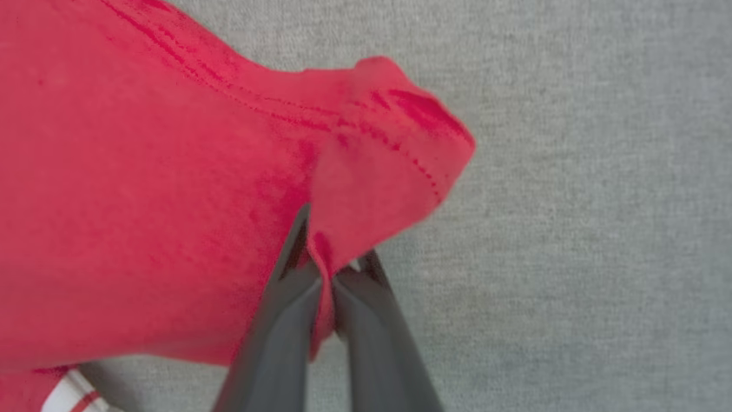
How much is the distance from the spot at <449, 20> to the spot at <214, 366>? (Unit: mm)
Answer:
147 millimetres
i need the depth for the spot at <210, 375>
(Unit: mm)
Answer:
157 millimetres
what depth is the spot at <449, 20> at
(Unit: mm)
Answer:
145 millimetres
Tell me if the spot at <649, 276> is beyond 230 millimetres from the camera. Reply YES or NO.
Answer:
NO
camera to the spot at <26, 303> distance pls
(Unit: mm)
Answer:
148 millimetres
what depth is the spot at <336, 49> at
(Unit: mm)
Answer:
144 millimetres
